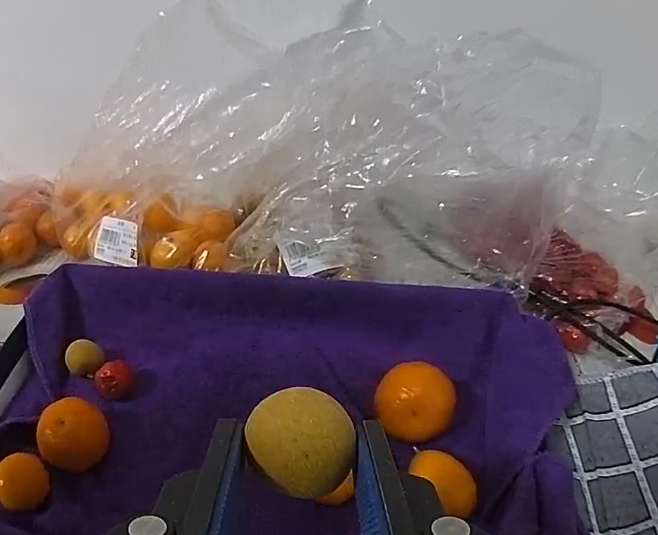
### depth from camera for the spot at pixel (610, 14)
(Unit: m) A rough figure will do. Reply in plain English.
From the lens, the spot at pixel (610, 14) is about 0.34 m away.

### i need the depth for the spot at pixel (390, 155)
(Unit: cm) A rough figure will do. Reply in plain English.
The camera sees the spot at pixel (390, 155) at a depth of 31 cm.

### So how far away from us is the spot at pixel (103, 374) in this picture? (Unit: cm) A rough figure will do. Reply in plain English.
From the viewpoint of this photo, the spot at pixel (103, 374) is 26 cm away.

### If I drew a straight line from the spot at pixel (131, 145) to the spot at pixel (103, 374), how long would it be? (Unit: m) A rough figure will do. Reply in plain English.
The straight-line distance between the spot at pixel (131, 145) and the spot at pixel (103, 374) is 0.19 m.

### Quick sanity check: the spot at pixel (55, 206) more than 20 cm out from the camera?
yes

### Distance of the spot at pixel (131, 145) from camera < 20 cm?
no

